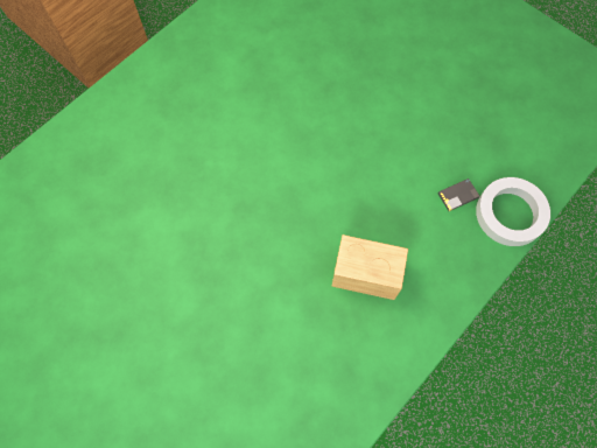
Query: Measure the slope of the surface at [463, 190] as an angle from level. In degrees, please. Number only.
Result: 0
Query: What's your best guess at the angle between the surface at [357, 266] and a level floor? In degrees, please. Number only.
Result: 2
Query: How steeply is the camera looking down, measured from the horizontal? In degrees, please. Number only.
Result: 69
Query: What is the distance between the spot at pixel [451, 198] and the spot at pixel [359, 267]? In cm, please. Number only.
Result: 22.2
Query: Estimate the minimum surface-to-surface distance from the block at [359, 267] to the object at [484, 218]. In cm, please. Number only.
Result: 15.0
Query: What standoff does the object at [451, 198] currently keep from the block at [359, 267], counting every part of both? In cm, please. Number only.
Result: 12.3
